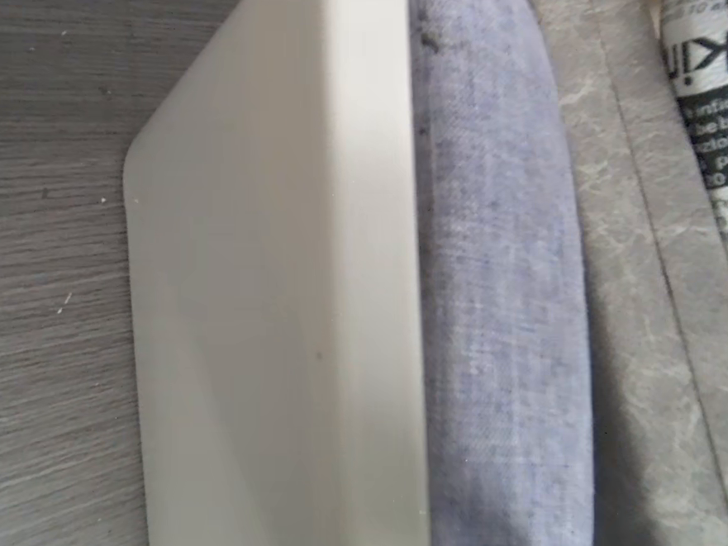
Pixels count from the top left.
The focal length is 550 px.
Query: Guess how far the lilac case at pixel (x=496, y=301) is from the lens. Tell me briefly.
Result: Estimated at 10.6 centimeters.
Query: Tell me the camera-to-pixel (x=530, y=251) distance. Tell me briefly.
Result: 11.4 centimeters or so.
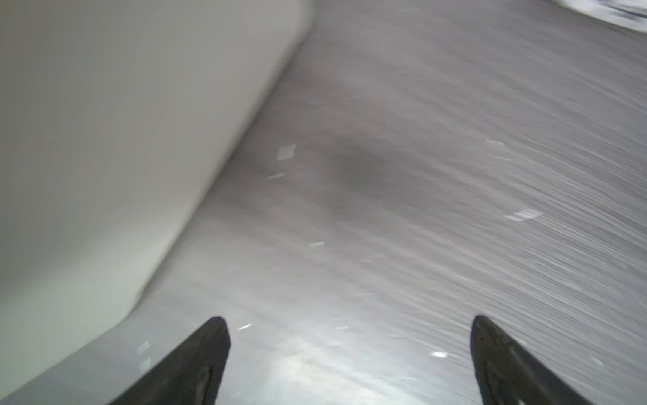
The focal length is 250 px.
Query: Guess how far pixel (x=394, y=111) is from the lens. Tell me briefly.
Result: Estimated at 18.5 centimeters.
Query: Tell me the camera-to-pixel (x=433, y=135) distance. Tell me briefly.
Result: 18.3 centimeters or so.
